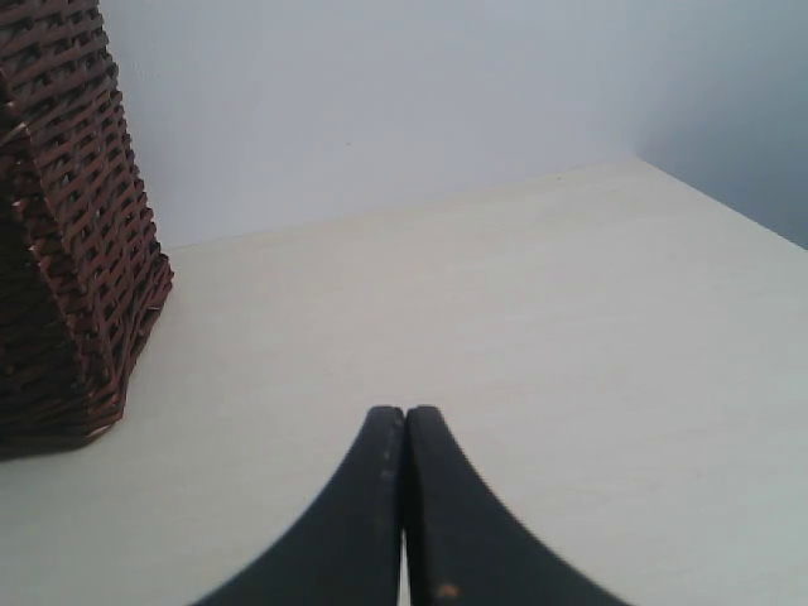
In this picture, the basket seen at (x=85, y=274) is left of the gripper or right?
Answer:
Left
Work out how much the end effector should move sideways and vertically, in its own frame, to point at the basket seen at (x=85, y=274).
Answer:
Left: 18.8cm, then down: 5.6cm
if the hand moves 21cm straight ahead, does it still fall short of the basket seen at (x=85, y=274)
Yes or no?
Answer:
Yes
